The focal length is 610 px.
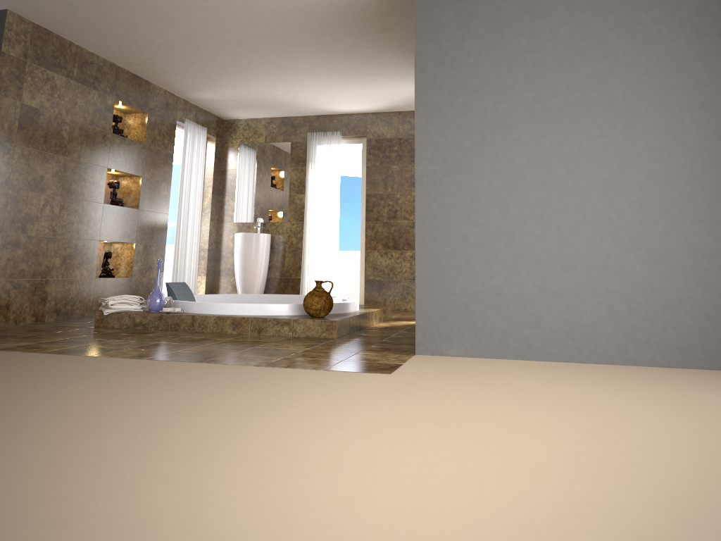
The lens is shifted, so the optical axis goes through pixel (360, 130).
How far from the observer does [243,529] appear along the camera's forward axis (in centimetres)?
116

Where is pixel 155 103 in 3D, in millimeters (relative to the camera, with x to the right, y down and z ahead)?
(-2334, -303, 6944)

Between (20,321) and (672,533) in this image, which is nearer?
(672,533)

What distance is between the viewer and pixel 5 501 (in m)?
1.27

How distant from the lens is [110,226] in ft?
20.0

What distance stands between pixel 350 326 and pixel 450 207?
156cm

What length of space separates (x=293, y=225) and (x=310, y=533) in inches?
271

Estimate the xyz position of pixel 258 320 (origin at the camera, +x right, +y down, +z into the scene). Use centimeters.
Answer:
(-75, 140, 449)

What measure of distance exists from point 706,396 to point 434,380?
3.64 feet

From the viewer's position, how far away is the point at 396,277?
294 inches

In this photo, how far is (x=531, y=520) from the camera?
122 centimetres

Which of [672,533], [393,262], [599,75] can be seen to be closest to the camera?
[672,533]

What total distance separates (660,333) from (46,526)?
3088mm

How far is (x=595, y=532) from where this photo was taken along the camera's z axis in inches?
46.2

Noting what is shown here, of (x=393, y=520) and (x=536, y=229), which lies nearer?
(x=393, y=520)

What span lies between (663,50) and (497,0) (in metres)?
1.03

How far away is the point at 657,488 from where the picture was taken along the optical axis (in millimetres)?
1416

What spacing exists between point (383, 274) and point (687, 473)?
609 cm

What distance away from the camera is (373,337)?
4410mm

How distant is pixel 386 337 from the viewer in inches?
176

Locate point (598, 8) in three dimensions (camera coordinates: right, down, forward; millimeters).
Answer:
(1469, -754, 3751)

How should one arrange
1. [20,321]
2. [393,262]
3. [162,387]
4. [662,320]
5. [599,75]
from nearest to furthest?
[162,387], [662,320], [599,75], [20,321], [393,262]

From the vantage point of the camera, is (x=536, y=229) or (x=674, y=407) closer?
(x=674, y=407)
